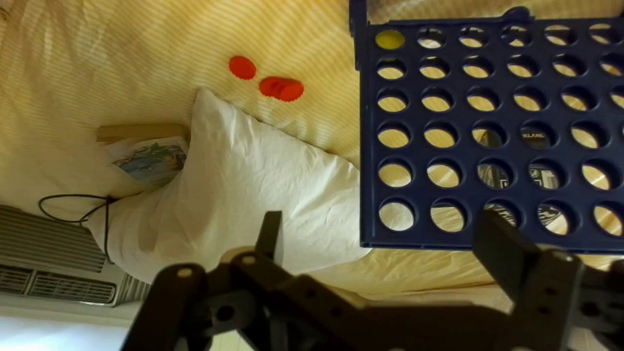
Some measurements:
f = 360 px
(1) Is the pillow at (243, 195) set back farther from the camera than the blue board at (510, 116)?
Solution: Yes
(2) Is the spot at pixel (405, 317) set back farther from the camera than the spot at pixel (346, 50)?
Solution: No
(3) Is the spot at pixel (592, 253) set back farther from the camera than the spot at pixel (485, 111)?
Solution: No
